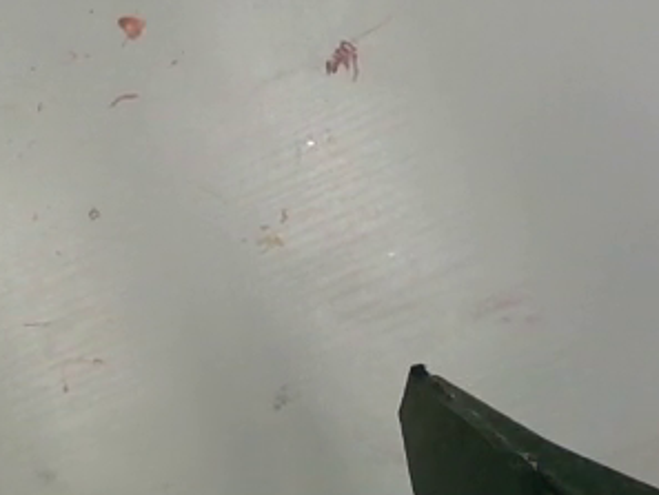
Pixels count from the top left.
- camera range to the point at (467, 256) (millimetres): 329
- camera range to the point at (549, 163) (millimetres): 338
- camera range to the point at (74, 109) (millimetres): 359
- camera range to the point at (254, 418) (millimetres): 314
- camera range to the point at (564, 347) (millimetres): 316
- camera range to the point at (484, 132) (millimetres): 343
